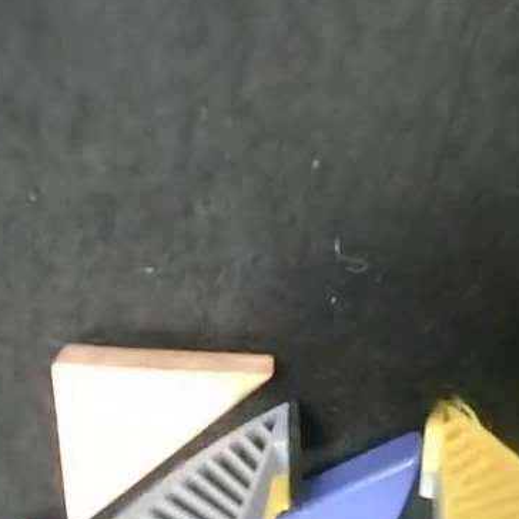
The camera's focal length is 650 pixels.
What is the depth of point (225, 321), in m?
0.102
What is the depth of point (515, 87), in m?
0.087
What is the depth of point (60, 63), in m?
0.087
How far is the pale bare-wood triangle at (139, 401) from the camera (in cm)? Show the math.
Actual size ≈ 2.1 cm
Edge pixels: (95, 346), (177, 450)
Apparent size = √((177 − 95)² + (450 − 346)²) = 132 px
Distance from the camera = focal length × actual size ÷ apparent size = 650 × 2.1 ÷ 132 = 10.3 cm
